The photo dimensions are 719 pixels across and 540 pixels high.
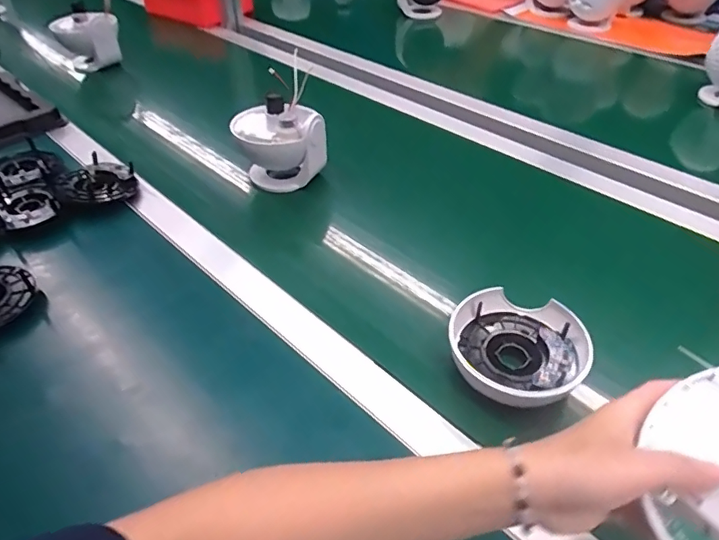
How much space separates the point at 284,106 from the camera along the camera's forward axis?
0.65 m

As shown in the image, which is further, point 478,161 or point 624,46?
point 624,46

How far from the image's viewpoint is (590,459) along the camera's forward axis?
0.27m

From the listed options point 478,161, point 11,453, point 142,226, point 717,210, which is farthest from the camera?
point 478,161

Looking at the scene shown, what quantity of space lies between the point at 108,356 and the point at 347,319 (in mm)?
354

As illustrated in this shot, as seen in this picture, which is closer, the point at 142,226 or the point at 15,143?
the point at 142,226

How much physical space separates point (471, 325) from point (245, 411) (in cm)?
21.9

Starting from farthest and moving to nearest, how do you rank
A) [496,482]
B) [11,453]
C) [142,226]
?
1. [142,226]
2. [11,453]
3. [496,482]

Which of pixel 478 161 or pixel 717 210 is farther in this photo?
pixel 478 161

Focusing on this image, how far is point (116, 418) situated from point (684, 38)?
4.431ft

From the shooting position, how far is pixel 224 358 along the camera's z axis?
453 millimetres

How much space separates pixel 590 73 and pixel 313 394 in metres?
1.15

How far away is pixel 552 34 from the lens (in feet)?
3.89

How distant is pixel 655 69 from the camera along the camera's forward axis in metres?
1.20

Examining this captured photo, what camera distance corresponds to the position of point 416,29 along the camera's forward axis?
121.2cm

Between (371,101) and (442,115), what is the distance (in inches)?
4.87

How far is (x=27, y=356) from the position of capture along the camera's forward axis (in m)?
0.48

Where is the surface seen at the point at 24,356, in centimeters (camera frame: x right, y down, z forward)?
(-31.6, 8.2, 48.4)

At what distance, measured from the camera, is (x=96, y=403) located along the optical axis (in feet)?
1.46

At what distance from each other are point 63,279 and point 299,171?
0.998 ft

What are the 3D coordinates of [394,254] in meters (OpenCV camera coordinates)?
(0.060, -0.026, 0.880)

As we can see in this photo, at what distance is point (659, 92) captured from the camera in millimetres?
1227

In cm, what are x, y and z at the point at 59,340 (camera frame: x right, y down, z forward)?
(-29.3, 6.9, 50.1)
